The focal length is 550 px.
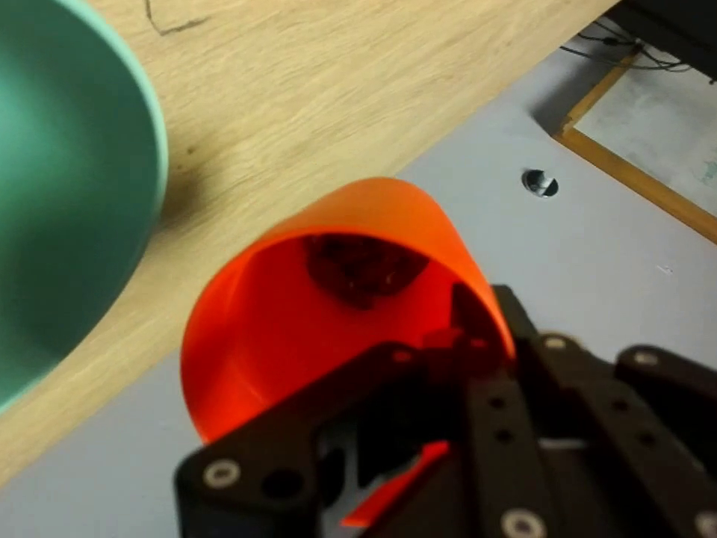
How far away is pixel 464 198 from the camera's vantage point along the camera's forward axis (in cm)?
81.7

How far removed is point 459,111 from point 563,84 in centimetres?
49.3

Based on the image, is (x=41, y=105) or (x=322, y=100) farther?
(x=322, y=100)

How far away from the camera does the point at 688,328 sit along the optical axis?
74.6 cm

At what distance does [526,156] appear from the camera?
875mm

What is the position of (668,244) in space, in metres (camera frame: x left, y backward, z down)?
(-0.469, -0.818, -0.037)

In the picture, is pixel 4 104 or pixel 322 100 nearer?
pixel 4 104

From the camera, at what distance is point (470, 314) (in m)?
0.145

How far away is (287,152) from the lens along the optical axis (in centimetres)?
36.0

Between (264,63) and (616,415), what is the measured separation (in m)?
0.251

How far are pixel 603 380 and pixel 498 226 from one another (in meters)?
0.715

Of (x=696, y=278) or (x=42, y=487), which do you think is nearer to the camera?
(x=42, y=487)

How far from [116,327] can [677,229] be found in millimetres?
821

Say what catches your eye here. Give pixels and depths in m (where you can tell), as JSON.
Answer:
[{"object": "grey wall", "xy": [601, 254], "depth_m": 0.793}, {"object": "green bowl", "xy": [3, 194], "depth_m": 0.181}, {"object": "orange cup", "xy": [310, 329]}]

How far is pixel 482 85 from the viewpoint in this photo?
0.589 metres

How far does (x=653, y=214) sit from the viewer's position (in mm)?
846

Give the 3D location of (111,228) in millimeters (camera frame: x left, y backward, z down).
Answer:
(79, -178, -13)

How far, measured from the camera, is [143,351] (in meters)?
0.376
